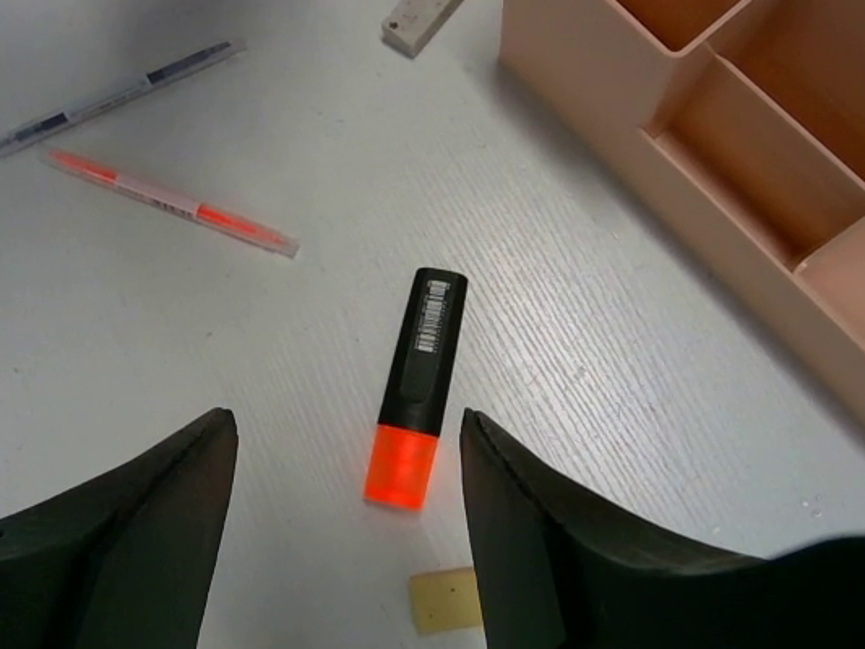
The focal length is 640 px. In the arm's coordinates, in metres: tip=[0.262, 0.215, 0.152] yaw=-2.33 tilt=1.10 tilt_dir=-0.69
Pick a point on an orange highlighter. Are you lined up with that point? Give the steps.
Orange highlighter: pixel (411, 417)
Spot straight below the gripper: (395, 453)
Offset right in the image ≈ 0.007 m
Offset up in the image ≈ 0.015 m
Image right, in the arm's axes = (cos(yaw), sin(yaw)) = (cos(-2.33), sin(-2.33)) = (-0.688, -0.725)
Image up, in the arm's axes = (-sin(yaw), cos(yaw)) = (0.725, -0.688)
Move = offset right * image right + offset up * image up = 0.007 * (-0.688, -0.725) + 0.015 * (0.725, -0.688) = (0.006, -0.015) m
Goal = tip + move = (0.262, 0.215) + (0.006, -0.015) = (0.268, 0.200) m
Distance to move = sqrt(0.006^2 + (-0.015)^2) = 0.016 m
Lined up (within 0.02 m)? 0.016 < 0.02, so yes
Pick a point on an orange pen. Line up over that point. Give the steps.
Orange pen: pixel (104, 176)
Spot straight below the gripper: (395, 453)
Offset right in the image ≈ -0.151 m
Offset up in the image ≈ 0.140 m
Image right, in the arm's axes = (cos(yaw), sin(yaw)) = (cos(-2.33), sin(-2.33)) = (-0.688, -0.725)
Image up, in the arm's axes = (-sin(yaw), cos(yaw)) = (0.725, -0.688)
Move = offset right * image right + offset up * image up = -0.151 * (-0.688, -0.725) + 0.140 * (0.725, -0.688) = (0.205, 0.013) m
Goal = tip + move = (0.262, 0.215) + (0.205, 0.013) = (0.467, 0.228) m
Distance to move = sqrt(0.205^2 + 0.013^2) = 0.205 m
Lined up to begin with (within 0.02 m)? 0.205 >= 0.02, so no
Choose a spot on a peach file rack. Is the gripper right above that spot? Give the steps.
Peach file rack: pixel (727, 78)
Spot straight below the gripper: (395, 453)
Offset right in the image ≈ 0.127 m
Offset up in the image ≈ 0.135 m
Image right, in the arm's axes = (cos(yaw), sin(yaw)) = (cos(-2.33), sin(-2.33)) = (-0.688, -0.725)
Image up, in the arm's axes = (-sin(yaw), cos(yaw)) = (0.725, -0.688)
Move = offset right * image right + offset up * image up = 0.127 * (-0.688, -0.725) + 0.135 * (0.725, -0.688) = (0.010, -0.185) m
Goal = tip + move = (0.262, 0.215) + (0.010, -0.185) = (0.272, 0.030) m
Distance to move = sqrt(0.010^2 + (-0.185)^2) = 0.185 m
Lined up (within 0.02 m)? 0.185 >= 0.02, so no
